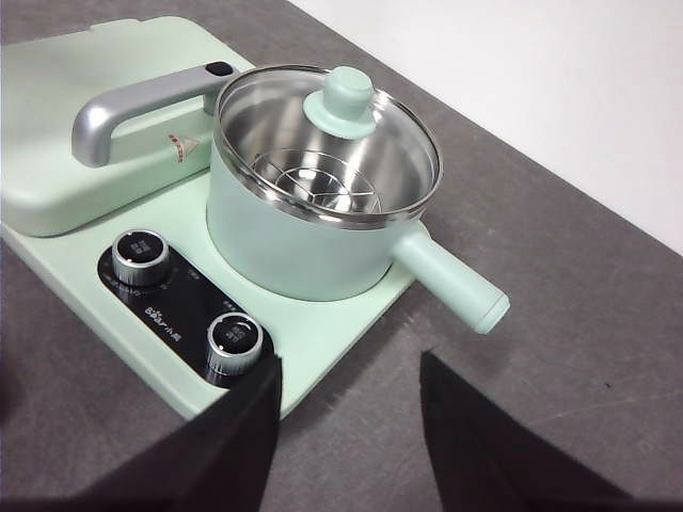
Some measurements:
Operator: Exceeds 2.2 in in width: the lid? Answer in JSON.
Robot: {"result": true}
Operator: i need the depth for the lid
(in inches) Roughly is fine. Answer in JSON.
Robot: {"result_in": 12}
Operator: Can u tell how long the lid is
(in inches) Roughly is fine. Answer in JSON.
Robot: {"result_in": 6}
